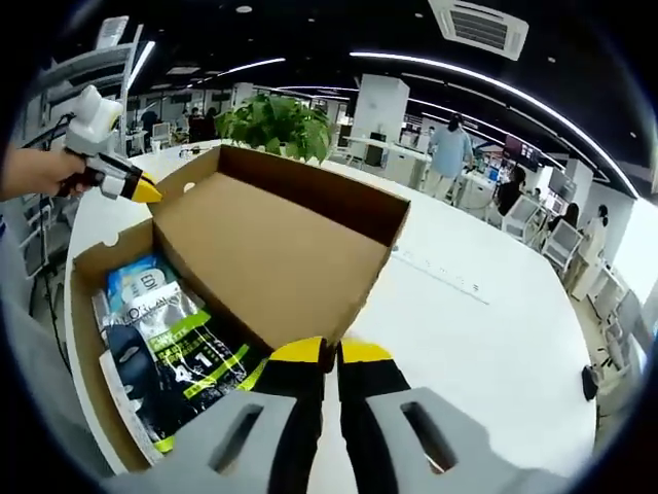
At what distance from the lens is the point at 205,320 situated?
163 mm

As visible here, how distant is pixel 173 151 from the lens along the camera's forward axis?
40.63 inches

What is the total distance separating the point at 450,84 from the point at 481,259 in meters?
5.054

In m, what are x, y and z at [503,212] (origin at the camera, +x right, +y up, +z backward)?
(1.883, 0.332, -1.789)

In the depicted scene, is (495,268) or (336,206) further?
(495,268)

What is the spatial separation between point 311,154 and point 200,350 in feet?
2.037

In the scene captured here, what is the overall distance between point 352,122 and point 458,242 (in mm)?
5635

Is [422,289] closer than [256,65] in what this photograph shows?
Yes

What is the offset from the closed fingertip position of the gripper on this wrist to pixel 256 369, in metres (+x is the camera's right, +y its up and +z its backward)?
(-0.065, -0.037, -0.004)

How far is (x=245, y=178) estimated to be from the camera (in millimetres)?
277

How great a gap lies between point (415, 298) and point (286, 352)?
0.938 ft

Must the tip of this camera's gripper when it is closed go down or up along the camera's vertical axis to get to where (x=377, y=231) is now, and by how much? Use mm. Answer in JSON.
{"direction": "up", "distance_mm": 67}

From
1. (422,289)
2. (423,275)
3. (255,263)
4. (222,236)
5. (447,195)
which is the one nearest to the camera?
(255,263)

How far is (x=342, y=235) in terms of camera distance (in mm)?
212

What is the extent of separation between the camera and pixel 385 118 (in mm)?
4804

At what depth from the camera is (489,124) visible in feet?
13.027

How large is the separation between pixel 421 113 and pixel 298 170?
675.0 cm

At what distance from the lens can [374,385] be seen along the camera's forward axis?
0.067m

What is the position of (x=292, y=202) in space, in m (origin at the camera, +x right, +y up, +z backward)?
(-0.044, 0.048, -0.247)

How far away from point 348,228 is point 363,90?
6019 mm

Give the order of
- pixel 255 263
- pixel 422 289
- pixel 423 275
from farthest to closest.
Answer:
pixel 423 275 → pixel 422 289 → pixel 255 263

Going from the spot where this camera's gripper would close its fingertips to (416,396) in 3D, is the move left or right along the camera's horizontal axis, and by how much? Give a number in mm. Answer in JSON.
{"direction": "right", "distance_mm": 17}

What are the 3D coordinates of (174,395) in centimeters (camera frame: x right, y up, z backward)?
(-10.8, -10.6, -9.2)

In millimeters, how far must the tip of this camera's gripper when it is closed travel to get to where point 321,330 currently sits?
27

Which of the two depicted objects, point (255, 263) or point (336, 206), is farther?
point (336, 206)

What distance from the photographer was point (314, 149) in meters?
0.598

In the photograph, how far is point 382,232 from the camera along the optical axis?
0.212 m
